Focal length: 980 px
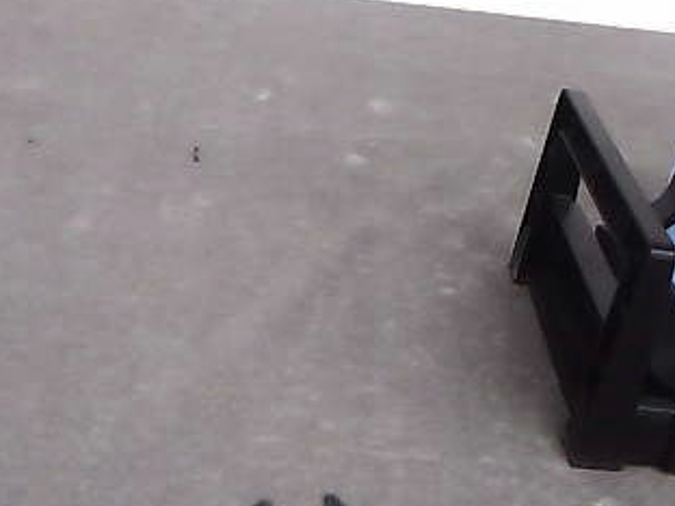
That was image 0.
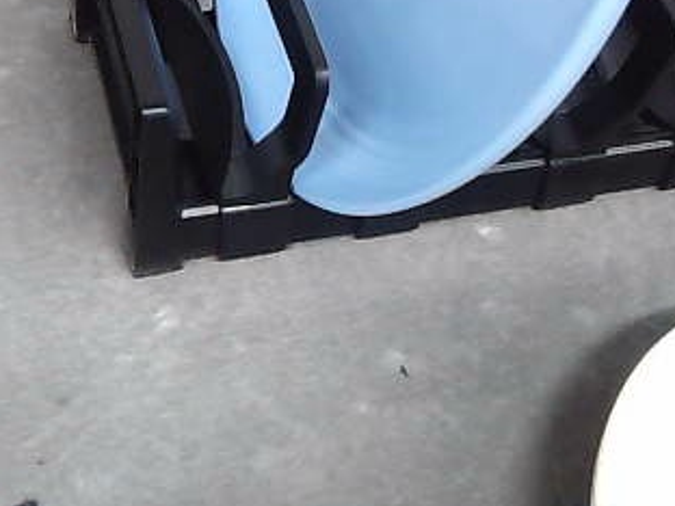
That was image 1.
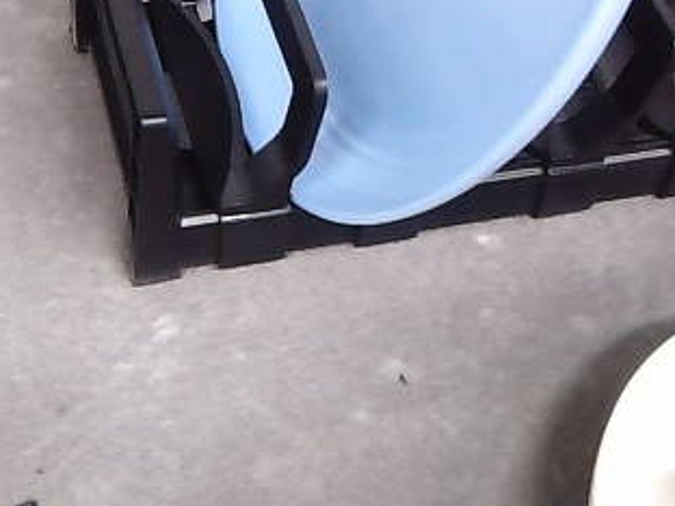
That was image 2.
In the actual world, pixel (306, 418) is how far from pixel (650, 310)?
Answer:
138 millimeters
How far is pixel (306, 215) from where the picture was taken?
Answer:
332 millimeters
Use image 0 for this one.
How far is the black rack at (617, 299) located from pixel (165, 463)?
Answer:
142 millimeters
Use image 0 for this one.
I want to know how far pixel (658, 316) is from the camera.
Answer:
285 millimeters
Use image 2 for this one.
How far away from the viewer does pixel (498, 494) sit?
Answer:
311 millimeters
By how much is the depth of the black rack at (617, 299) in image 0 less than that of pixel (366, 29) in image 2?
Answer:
51 millimeters
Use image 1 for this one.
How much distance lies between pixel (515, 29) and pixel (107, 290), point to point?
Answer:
153 millimeters
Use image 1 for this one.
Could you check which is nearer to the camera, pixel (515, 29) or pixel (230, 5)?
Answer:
Pixel (515, 29)
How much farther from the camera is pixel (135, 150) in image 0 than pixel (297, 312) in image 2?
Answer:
129 millimeters
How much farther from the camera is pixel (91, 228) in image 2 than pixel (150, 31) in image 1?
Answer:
53 millimeters
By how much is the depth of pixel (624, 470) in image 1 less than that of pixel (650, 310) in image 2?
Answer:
52 millimeters
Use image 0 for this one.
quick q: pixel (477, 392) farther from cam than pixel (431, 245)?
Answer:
No
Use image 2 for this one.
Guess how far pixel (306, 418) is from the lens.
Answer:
312 millimeters
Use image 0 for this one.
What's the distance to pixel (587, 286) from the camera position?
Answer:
329 millimeters
